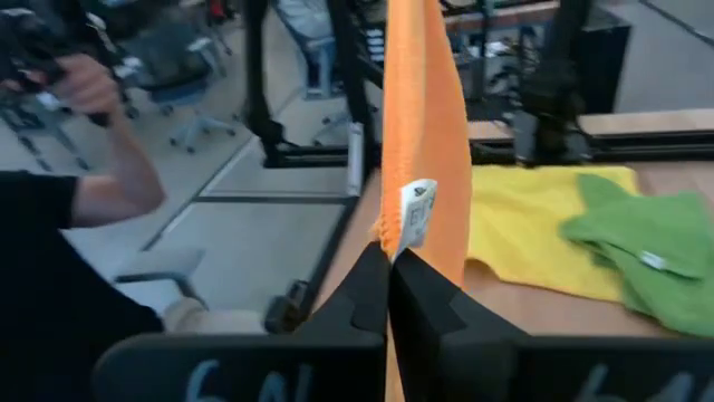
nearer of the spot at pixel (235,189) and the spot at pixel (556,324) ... the spot at pixel (556,324)
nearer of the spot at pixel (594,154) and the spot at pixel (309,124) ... the spot at pixel (594,154)
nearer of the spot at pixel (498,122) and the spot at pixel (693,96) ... the spot at pixel (498,122)
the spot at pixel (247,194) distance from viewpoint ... 2.32 m
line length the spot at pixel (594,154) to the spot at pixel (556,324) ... 0.37 m
